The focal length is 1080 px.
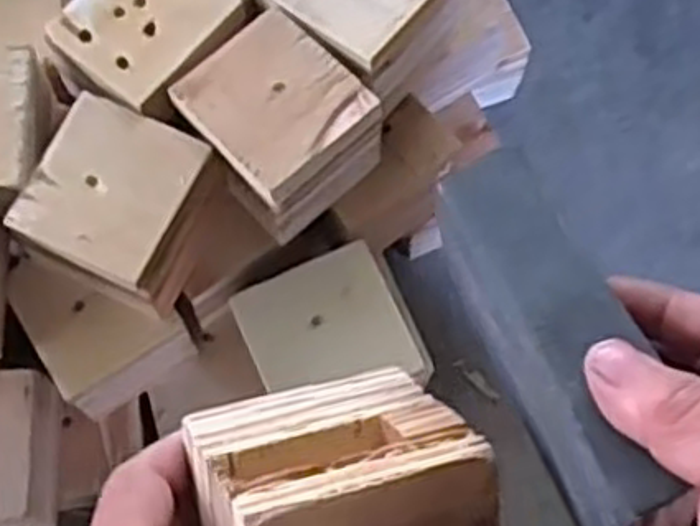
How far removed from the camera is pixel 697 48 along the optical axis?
0.899m

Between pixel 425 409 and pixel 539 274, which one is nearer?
pixel 539 274

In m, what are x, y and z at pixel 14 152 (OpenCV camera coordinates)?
(-0.194, -0.064, 0.612)

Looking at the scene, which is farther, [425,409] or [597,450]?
[425,409]

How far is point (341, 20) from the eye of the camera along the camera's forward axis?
630 mm

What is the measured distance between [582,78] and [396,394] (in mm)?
529

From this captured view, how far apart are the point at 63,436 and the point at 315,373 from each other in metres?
0.183

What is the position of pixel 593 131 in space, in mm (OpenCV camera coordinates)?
(193, -105, 858)

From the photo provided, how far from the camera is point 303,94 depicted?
0.616 metres

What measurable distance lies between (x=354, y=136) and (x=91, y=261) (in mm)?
166

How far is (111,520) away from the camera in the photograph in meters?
0.374

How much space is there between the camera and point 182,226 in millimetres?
621

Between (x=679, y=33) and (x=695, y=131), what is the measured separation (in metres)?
0.090

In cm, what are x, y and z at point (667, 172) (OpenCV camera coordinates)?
(24.7, -7.1, 84.6)

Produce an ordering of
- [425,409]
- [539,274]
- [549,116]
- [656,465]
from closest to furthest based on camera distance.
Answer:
[656,465], [539,274], [425,409], [549,116]

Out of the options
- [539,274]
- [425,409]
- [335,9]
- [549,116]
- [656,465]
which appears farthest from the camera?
[549,116]

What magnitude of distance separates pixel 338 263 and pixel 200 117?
124 mm

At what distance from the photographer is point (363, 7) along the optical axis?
2.073 ft

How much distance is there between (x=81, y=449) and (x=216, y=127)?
0.248 meters

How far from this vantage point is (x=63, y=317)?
25.88 inches

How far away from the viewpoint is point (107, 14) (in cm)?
64.1

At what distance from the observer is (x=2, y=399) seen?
2.099 feet
